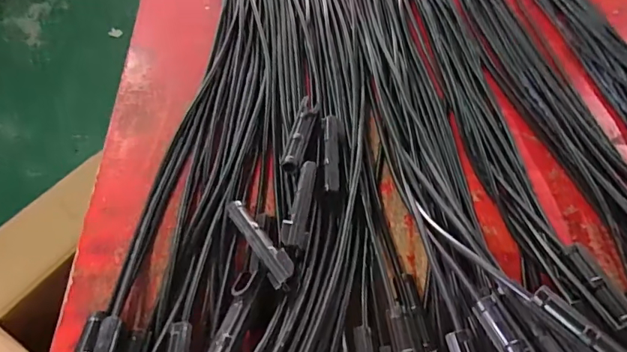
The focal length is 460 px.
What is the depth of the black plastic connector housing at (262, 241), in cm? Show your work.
Endpoints: (234, 200), (286, 281)
Physical span ≈ 12.4 cm
Apparent span = √((286 − 234)² + (281 − 200)²) = 96 px
Distance = focal length × physical span ÷ apparent span = 460 × 12.4 ÷ 96 = 59.4 cm
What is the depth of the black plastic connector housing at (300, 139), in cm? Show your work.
Endpoints: (309, 97), (284, 171)
Physical span ≈ 12.4 cm
Apparent span = √((309 − 284)² + (171 − 97)²) = 78 px
Distance = focal length × physical span ÷ apparent span = 460 × 12.4 ÷ 78 = 73.1 cm
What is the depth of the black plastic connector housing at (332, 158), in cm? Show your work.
Endpoints: (333, 115), (333, 192)
Physical span ≈ 11.9 cm
Apparent span = 192 − 115 = 77 px
Distance = focal length × physical span ÷ apparent span = 460 × 11.9 ÷ 77 = 71.1 cm
